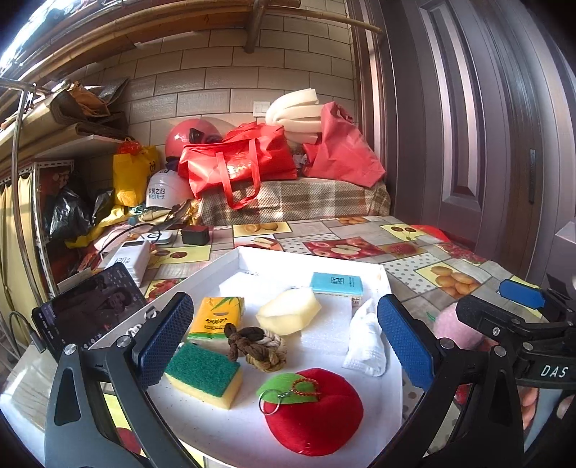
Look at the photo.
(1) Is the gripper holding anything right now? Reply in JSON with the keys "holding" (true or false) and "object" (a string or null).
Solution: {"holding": false, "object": null}
(2) Depth to the spot at 145,69, please. (Unit: cm) Roughly is fine. Tell me briefly.
Solution: The depth is 74cm.
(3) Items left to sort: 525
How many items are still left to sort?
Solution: There are 525 items left to sort.
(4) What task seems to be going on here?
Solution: The gripper seems to be picking up or sorting small items in a white tray.
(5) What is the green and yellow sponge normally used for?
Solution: Scrubbing and washing dishes
